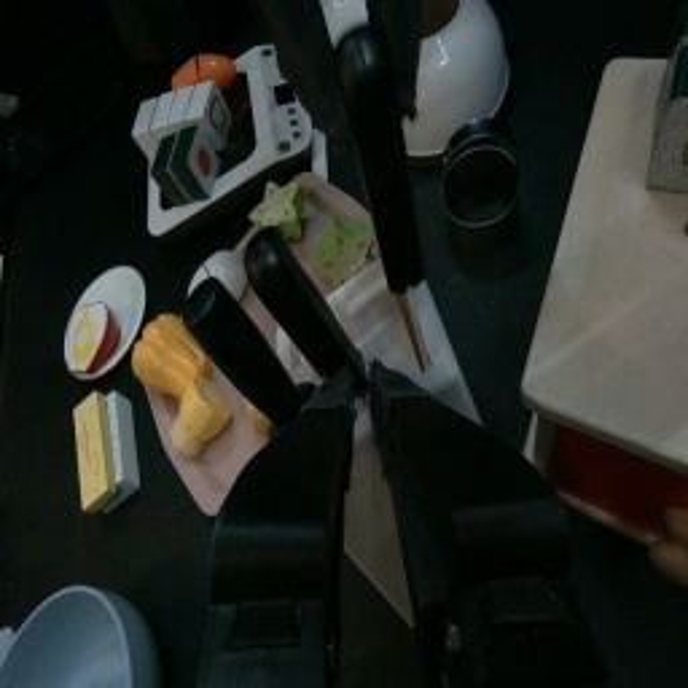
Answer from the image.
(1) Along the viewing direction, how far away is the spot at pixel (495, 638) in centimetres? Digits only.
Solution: 6.6
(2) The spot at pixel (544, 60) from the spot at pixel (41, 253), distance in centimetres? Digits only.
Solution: 57.5
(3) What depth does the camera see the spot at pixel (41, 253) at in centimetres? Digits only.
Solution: 51.2
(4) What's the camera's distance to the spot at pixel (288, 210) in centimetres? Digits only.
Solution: 36.0
